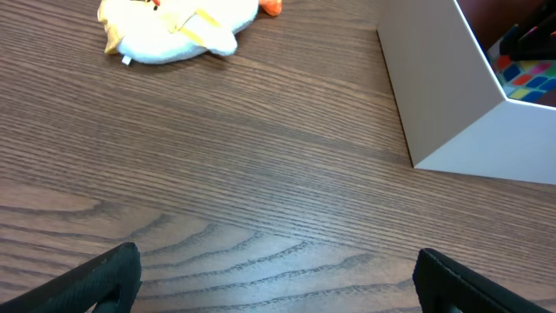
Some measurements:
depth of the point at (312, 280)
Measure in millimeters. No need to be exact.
It's 177 millimetres away.
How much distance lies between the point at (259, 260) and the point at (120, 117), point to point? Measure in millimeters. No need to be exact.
142 millimetres
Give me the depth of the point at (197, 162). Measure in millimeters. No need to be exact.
The point at (197, 162) sits about 200 millimetres away.
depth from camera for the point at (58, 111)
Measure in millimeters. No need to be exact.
It's roughly 195 millimetres from the lens.
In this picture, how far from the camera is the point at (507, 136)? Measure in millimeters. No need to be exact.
198 millimetres or so.
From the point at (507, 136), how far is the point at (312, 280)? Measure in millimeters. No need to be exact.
Close to 170 millimetres.
